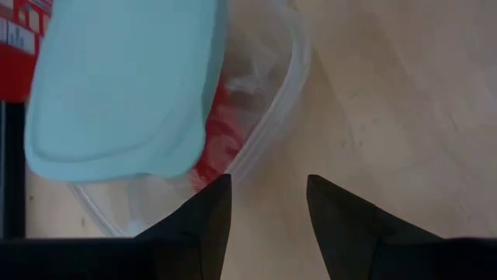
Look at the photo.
The sideways direction that takes the gripper away from the lid at 124,85 is right.
The lid at 124,85 is offset from the container at 276,117, in the camera's directions, by 0.082 meters left, 0.011 meters up and 0.052 meters back.
